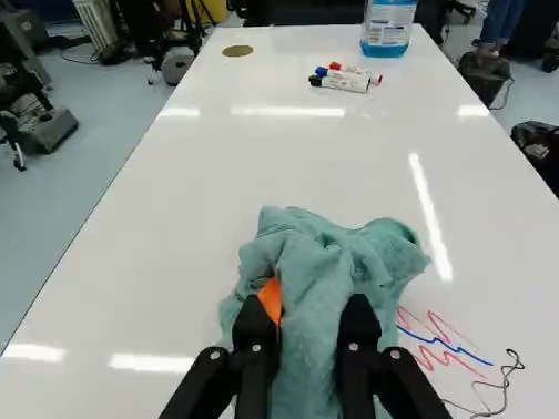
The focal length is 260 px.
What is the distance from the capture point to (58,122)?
6.465 feet

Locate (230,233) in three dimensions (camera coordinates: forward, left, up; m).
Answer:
(0.317, 0.058, -0.029)

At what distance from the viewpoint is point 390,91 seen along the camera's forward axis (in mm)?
538

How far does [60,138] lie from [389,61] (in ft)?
7.27

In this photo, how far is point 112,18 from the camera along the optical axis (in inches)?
121.09

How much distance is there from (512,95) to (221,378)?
2.97 m

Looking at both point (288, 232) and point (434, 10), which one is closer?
point (288, 232)

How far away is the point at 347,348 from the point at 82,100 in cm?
306.1

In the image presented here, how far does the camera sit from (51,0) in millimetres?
3811

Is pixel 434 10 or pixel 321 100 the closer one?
pixel 321 100

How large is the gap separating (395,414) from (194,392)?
3.41 inches

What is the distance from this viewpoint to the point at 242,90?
57.6cm

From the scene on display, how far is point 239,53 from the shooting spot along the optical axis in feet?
2.37

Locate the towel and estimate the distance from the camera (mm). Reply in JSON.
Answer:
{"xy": [326, 258], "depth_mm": 170}

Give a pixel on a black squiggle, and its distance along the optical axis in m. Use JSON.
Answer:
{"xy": [493, 399], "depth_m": 0.176}

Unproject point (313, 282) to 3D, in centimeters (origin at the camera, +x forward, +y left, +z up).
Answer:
(15.9, -2.1, -4.5)

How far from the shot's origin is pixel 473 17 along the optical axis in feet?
11.67

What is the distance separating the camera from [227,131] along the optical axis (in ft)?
1.55

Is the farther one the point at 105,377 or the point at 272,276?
the point at 105,377
